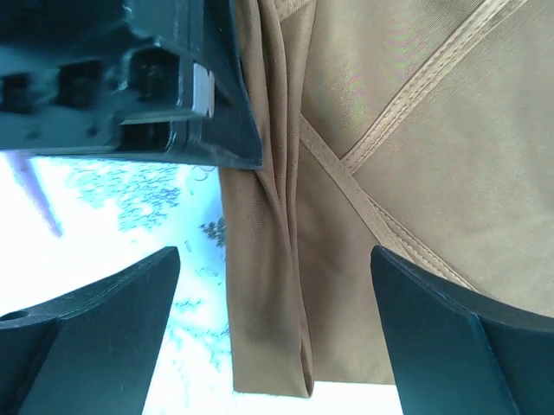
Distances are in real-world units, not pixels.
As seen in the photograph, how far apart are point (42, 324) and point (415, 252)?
167 mm

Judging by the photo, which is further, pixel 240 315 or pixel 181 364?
pixel 181 364

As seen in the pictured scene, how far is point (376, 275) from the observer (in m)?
0.142

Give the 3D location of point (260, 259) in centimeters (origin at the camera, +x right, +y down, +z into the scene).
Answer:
(-0.9, 2.4, 17.3)

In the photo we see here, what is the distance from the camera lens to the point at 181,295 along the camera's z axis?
0.192 metres

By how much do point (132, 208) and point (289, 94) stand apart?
10.2 cm

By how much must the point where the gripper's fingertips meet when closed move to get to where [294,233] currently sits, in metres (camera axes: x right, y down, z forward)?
(0.010, -0.007, 0.029)

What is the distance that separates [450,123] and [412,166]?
27 millimetres

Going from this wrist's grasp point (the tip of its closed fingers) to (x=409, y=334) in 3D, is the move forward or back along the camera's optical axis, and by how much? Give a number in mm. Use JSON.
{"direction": "back", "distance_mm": 43}

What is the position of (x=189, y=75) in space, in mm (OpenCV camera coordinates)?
(-17, -26, 65)

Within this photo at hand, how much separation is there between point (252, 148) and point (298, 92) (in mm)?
41

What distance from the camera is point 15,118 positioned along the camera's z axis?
0.081 metres

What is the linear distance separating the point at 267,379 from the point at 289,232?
0.080 m

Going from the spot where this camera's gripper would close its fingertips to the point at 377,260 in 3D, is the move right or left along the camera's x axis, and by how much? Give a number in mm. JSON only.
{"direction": "right", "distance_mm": 43}

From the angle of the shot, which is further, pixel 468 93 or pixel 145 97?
pixel 468 93

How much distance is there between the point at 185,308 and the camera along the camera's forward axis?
194mm

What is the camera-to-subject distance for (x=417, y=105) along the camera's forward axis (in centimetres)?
16.5

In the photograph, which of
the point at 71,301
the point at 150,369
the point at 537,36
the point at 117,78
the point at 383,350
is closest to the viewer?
the point at 117,78

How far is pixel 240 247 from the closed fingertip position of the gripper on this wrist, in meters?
0.028

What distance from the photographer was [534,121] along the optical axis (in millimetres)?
164

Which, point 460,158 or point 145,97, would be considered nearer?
point 145,97

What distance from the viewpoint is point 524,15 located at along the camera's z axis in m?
0.154

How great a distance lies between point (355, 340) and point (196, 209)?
0.382ft

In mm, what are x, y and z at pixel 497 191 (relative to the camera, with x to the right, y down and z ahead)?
(113, -10, 173)

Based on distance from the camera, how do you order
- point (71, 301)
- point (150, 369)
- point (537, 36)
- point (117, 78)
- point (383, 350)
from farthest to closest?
point (383, 350) > point (537, 36) > point (150, 369) > point (71, 301) > point (117, 78)

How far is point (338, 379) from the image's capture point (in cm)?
20.1

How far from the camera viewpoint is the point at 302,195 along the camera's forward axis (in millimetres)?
177
